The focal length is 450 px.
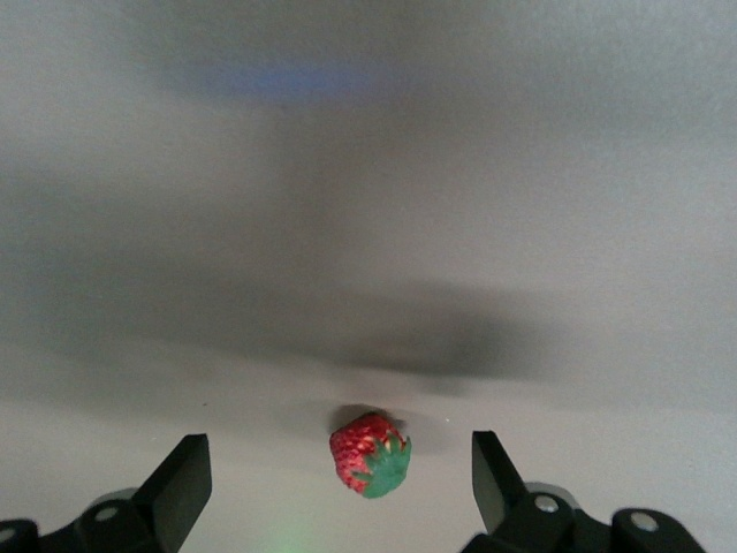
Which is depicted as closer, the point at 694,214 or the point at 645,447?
the point at 694,214

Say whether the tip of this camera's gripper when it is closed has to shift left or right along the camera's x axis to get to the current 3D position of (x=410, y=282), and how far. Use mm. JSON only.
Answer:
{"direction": "right", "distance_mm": 24}

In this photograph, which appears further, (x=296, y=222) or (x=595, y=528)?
(x=296, y=222)

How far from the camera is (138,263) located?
0.162 m

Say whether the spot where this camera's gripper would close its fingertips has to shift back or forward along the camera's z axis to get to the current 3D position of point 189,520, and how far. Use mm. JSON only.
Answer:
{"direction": "back", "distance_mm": 32}

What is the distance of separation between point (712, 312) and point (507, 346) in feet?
0.219

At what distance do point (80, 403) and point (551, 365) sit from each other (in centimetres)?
21.9

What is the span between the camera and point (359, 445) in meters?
0.181

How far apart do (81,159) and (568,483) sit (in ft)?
0.784

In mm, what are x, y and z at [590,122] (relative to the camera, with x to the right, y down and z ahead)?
(58, -41, 117)

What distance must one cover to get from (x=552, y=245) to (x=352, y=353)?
83 millimetres

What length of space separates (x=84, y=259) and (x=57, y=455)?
15.3 centimetres

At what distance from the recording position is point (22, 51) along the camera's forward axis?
0.123 metres

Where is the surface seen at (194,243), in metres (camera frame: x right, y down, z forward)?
(-0.062, -0.012, 0.154)

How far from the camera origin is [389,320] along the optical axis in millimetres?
164

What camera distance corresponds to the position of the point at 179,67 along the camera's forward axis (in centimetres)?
12.1

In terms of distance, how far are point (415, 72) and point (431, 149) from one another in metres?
0.021

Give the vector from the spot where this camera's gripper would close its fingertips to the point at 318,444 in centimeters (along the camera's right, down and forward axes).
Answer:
(-1.5, 2.0, 5.0)

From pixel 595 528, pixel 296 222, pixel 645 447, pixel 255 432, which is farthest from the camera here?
pixel 255 432

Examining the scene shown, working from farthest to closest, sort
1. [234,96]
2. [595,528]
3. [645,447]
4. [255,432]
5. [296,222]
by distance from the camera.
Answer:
[255,432], [645,447], [296,222], [234,96], [595,528]

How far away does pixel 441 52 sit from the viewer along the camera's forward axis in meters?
0.112

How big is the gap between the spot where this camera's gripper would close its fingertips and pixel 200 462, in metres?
0.049

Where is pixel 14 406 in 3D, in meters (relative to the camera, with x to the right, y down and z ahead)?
(-0.182, 0.065, 0.225)

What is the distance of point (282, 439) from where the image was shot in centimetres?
21.4

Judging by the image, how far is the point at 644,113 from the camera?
11.4 cm

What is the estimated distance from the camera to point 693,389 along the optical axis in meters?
0.166

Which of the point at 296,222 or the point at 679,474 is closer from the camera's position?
the point at 296,222
